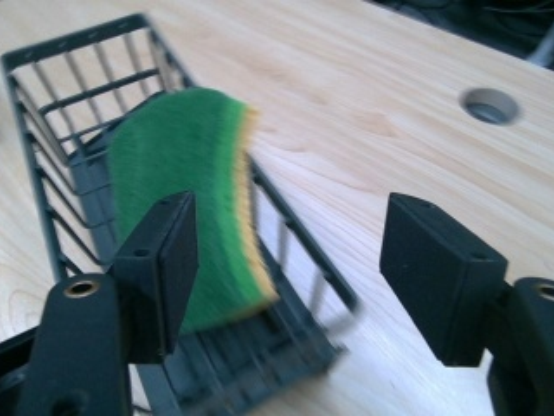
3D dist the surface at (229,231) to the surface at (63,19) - 43 cm.
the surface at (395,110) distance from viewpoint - 34 cm.
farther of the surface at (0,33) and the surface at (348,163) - The surface at (0,33).
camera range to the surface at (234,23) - 42 cm.
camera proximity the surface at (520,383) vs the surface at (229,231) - The surface at (520,383).
